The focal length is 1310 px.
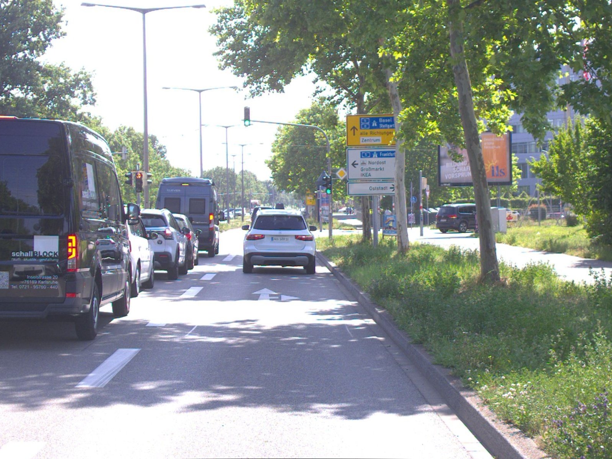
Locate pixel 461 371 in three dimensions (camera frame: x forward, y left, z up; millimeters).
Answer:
(11563, -1370, -1244)

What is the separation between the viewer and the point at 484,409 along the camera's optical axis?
9.50 m

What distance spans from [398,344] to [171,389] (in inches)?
177

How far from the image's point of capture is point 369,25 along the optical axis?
3556 cm

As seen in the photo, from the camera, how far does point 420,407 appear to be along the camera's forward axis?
10.5 metres

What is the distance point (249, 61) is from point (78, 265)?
35746 mm

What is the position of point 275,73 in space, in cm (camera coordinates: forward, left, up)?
(4844, 111, 572)

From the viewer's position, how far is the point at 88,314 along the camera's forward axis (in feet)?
47.7

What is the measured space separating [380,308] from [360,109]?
3314 cm

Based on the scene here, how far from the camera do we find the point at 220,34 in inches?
1961

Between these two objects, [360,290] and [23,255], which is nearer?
[23,255]

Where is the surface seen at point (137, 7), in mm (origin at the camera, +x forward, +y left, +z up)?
(55588, 7158, 9395)

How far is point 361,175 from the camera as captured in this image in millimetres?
47605

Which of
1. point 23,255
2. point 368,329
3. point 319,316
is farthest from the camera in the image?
point 319,316

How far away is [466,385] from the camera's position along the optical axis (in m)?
10.7

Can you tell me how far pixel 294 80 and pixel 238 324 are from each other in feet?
121

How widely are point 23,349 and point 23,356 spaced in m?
0.57

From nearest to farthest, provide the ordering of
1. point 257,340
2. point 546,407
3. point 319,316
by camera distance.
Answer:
point 546,407 < point 257,340 < point 319,316

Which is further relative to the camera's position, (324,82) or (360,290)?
(324,82)

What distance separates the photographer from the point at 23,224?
46.3 feet

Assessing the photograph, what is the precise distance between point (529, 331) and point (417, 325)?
3.38 meters

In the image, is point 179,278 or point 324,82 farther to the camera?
point 324,82

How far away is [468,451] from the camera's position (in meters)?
8.49
